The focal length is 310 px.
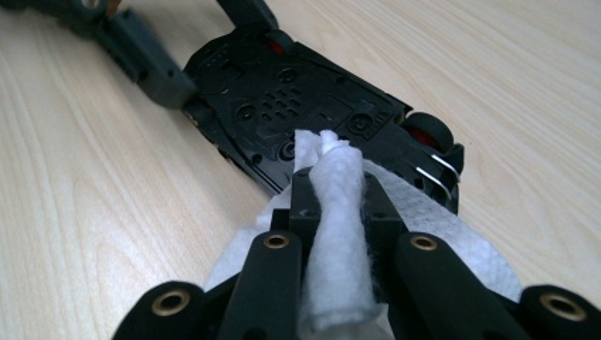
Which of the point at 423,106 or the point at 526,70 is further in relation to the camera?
the point at 526,70

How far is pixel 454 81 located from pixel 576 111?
0.077 metres

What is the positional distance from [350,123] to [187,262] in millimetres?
91

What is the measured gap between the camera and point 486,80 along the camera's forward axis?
0.207 m

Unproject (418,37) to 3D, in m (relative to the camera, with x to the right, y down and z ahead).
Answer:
(0.089, -0.099, 0.230)

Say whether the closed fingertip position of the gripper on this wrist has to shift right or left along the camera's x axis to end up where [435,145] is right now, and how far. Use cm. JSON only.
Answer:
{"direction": "right", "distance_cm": 4.2}

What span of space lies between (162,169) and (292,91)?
0.251ft

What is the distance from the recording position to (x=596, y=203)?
0.158 meters

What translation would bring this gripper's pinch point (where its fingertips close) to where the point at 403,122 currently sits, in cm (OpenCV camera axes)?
(3.3, -2.6, 1.3)

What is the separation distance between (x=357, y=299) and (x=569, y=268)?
134 millimetres

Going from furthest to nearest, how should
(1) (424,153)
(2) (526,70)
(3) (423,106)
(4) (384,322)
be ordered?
(2) (526,70), (3) (423,106), (1) (424,153), (4) (384,322)

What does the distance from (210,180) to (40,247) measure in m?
0.076

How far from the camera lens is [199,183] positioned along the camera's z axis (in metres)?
0.152

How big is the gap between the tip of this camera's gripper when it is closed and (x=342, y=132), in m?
0.031

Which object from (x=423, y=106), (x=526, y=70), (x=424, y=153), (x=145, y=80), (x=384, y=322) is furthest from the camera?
(x=526, y=70)

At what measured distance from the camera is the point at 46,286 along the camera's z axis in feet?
0.403

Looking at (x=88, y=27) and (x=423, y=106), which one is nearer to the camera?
(x=88, y=27)

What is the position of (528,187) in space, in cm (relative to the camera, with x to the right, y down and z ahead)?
(12.0, 0.9, 16.1)

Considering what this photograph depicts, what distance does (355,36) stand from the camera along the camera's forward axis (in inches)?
8.93

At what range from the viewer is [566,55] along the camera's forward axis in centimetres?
22.7

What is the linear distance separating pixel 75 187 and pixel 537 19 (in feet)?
1.146

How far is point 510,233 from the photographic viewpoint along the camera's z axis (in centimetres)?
14.6

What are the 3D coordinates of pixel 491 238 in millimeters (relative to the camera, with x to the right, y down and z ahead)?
(90, 32, 144)

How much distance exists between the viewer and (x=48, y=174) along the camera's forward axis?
0.150 m

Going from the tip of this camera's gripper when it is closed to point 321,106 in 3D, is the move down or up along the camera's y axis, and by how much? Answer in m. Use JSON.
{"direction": "up", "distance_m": 0.036}

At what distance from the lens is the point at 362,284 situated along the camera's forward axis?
2.60 inches

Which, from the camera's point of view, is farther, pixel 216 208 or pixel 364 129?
pixel 216 208
